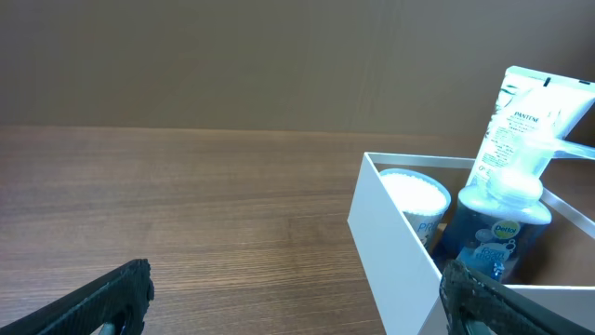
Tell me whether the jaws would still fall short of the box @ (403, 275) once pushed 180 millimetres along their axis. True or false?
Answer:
false
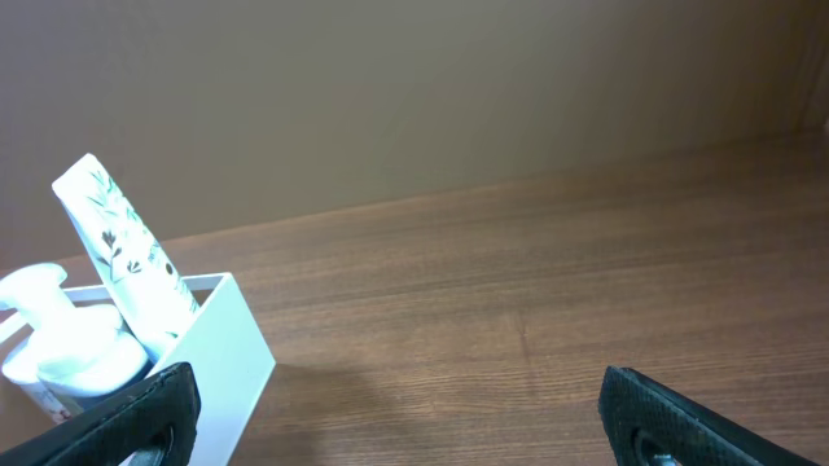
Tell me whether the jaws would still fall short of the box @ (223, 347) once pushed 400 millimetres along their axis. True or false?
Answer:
false
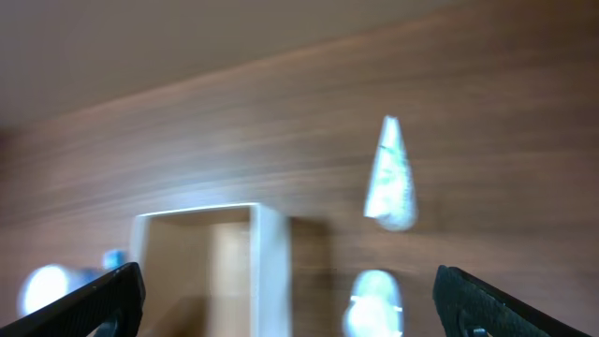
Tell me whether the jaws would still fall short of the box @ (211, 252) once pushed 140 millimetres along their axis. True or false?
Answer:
true
